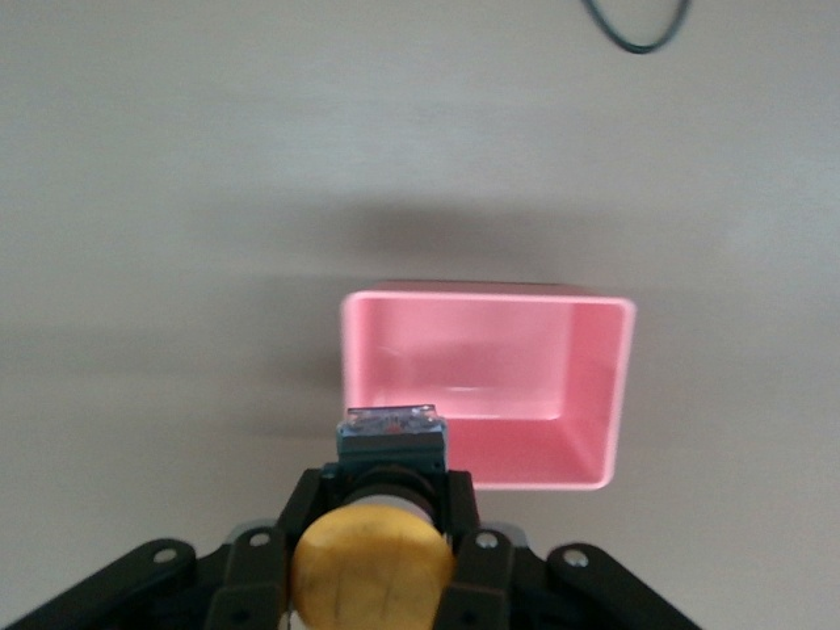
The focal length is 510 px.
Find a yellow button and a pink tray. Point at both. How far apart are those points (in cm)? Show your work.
Yellow button: at (370, 571), depth ≈ 11.1 cm
Pink tray: at (486, 386), depth ≈ 33.3 cm
Difference in the image plane ≈ 5.4 cm
Depth difference = 33.3 - 11.1 = 22.2 cm
Distance = sqrt(difference in the image plane^2 + depth difference^2) = sqrt(5.4^2 + 22.2^2) = 22.8 cm
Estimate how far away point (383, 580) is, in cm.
11.1
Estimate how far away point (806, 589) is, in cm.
38.2
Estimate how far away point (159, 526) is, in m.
0.353
